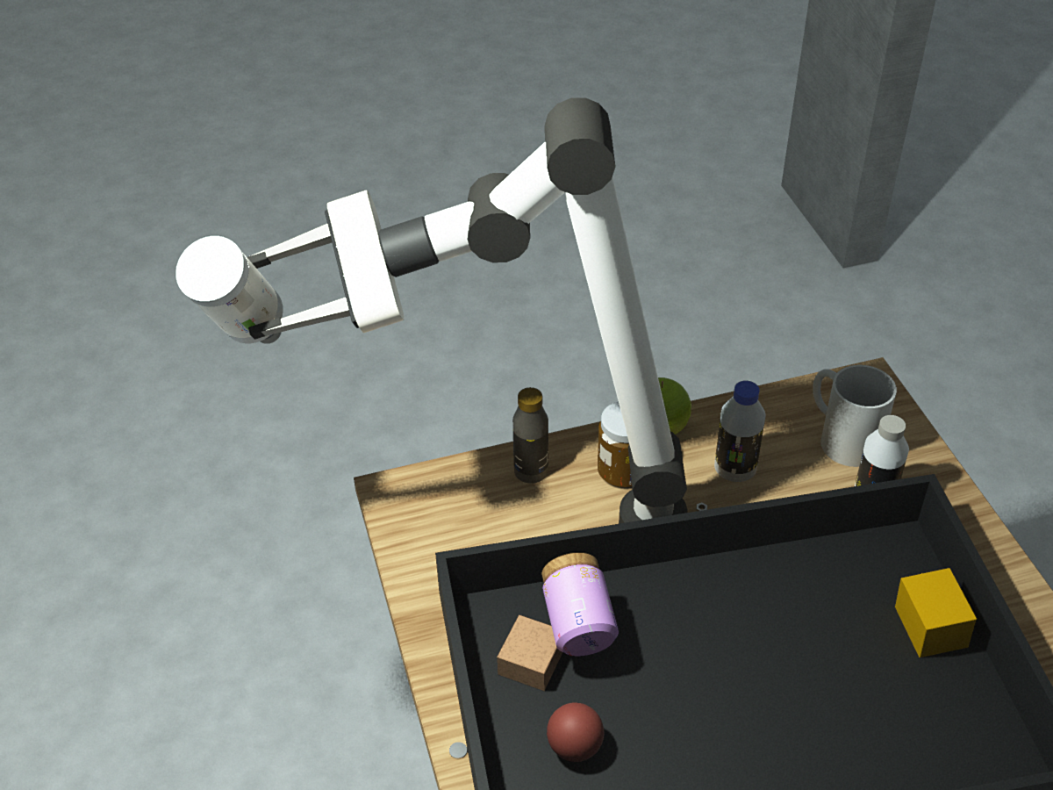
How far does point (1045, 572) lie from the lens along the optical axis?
2442 mm

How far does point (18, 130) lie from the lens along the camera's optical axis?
3537 mm

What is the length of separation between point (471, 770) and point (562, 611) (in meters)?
0.190

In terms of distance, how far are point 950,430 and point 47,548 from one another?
5.927ft

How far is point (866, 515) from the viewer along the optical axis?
1.584 m

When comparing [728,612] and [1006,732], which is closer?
[1006,732]

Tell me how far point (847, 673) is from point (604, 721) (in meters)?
0.277

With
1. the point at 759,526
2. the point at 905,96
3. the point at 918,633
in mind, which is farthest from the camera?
the point at 905,96

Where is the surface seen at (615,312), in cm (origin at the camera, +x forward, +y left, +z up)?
(133.7, -9.0, 8.4)

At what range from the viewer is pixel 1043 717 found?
1365 mm

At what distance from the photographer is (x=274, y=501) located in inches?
101.94

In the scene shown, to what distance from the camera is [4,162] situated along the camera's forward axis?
3.429 m

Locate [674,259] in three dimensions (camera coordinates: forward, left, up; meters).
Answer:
(3.111, -0.349, 0.320)

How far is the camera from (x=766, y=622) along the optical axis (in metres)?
1.507

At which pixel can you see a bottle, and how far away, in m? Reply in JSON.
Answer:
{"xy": [884, 453], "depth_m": 1.566}

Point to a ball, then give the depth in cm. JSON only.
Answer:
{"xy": [575, 732], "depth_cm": 134.7}

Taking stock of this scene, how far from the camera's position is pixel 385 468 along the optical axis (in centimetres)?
264.9

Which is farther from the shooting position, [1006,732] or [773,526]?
[773,526]

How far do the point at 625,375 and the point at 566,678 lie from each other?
345mm
